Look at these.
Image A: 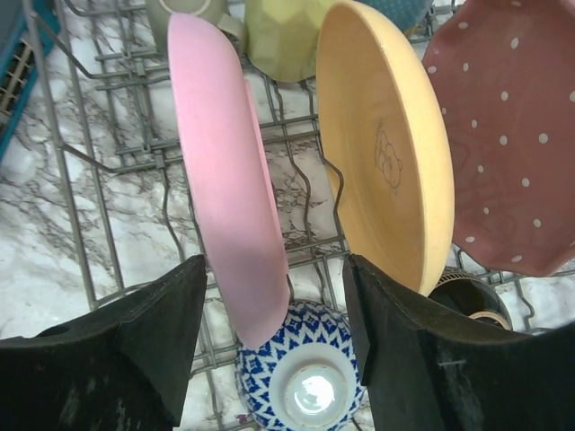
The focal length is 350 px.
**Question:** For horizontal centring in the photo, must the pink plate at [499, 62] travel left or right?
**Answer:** left

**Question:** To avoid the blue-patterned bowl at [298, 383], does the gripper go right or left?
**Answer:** left

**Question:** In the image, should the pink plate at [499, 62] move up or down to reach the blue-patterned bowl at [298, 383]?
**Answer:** down

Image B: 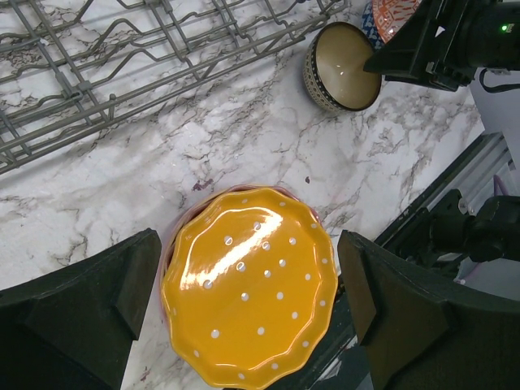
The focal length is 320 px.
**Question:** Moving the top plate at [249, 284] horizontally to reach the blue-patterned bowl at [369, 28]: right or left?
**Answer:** right

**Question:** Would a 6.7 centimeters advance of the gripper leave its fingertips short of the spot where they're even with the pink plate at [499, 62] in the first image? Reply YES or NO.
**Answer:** YES

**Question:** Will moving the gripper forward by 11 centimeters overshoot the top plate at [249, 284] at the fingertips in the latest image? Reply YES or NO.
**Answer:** YES

